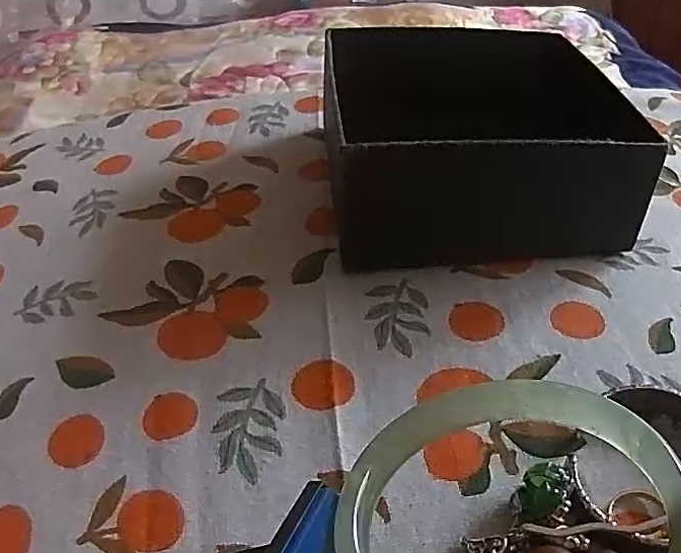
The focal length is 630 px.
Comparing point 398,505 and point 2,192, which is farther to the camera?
point 2,192

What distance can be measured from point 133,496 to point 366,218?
0.407ft

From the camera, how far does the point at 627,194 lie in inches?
8.96

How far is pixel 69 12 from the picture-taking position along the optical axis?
1.824 meters

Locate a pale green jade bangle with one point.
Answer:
(361, 533)

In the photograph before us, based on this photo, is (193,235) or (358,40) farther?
(358,40)

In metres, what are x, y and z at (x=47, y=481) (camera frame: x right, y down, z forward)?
(-0.099, 0.061, 0.178)

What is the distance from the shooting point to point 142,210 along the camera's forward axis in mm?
285

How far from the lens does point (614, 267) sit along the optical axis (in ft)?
0.803

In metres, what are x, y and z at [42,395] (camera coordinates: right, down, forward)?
(-0.110, 0.039, 0.204)

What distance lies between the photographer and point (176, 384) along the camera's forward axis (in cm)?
20.6

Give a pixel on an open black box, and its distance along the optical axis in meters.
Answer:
(493, 148), 0.210 meters

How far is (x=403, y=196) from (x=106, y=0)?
2.017 m

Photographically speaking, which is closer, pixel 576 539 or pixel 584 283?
pixel 576 539

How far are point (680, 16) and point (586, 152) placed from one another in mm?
1927

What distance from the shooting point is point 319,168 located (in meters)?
0.306

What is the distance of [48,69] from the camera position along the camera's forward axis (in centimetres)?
113.1

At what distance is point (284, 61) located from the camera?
1.170m

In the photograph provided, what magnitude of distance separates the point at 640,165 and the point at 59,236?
0.840 ft
